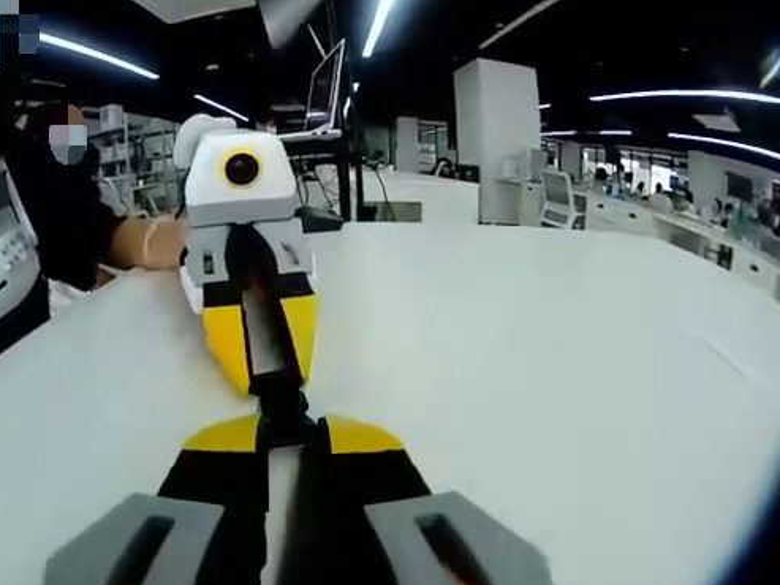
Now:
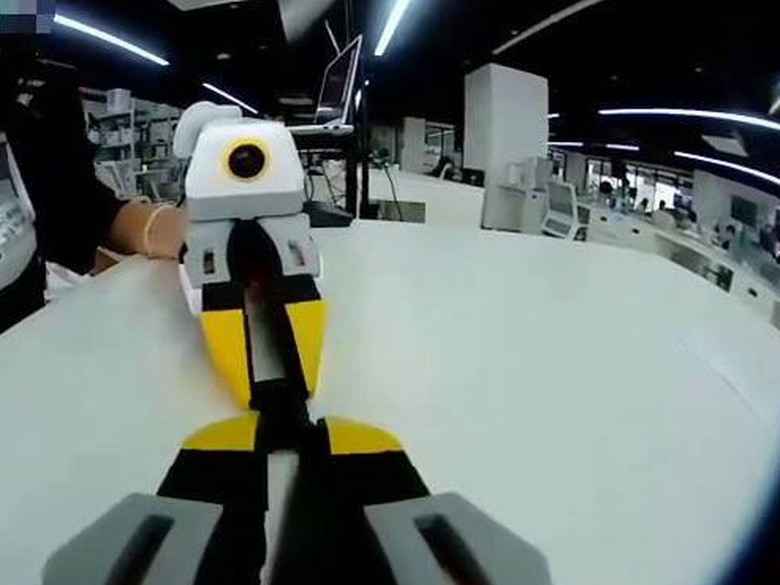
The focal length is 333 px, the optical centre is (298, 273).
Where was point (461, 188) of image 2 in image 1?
[456, 185]
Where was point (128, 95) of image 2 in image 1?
[121, 110]
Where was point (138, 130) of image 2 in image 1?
[132, 145]
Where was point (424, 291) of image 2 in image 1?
[417, 287]
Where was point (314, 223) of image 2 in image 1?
[306, 228]
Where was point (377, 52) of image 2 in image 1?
[365, 54]
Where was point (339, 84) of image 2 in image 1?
[326, 89]
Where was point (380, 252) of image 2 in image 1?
[374, 252]
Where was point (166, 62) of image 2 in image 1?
[156, 75]
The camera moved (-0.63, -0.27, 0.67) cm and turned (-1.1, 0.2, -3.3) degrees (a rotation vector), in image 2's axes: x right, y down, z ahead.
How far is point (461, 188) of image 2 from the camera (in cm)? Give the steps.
Match in image 1: (456, 185)
Lens distortion: too large to triangulate
Depth by eye ~ 188.6 cm
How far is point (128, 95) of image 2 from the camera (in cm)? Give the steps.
Match in image 1: (121, 110)
Lens distortion: too large to triangulate
Depth by eye ~ 440.8 cm
